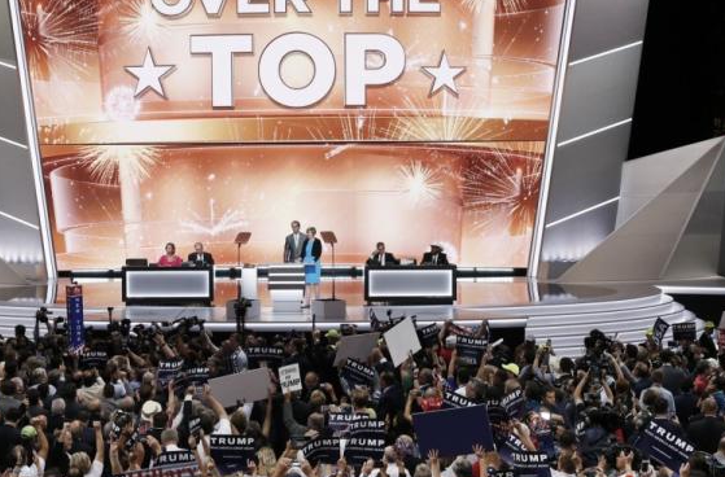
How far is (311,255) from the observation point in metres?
26.5

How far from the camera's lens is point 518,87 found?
30195 millimetres

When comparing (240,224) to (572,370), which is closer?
(572,370)

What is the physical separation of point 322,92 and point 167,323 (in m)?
8.81

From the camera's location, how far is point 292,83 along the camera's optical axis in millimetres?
29828

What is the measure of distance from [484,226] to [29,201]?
1045 cm

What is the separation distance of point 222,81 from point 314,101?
2092mm

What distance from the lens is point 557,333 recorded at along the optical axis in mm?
24479

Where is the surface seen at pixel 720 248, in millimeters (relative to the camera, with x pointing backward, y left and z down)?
(-30254, -7902, 214)

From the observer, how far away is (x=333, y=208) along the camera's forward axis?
31684mm

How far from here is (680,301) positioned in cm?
2729

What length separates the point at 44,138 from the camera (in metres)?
29.7

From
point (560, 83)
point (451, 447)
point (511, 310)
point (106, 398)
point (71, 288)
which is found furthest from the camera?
point (560, 83)

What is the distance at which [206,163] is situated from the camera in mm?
31417

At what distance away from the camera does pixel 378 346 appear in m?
17.0

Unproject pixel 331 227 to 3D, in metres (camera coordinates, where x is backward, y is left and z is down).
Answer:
(-31.73, 0.74, -0.26)

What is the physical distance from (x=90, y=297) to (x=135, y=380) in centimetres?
1241

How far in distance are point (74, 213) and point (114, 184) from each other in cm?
114

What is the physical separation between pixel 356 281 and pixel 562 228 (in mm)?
4850

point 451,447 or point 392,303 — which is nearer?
point 451,447

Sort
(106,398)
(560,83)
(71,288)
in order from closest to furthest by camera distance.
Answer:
(106,398)
(71,288)
(560,83)

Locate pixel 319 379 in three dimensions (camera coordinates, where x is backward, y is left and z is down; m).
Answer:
(-16.88, 0.54, 1.77)
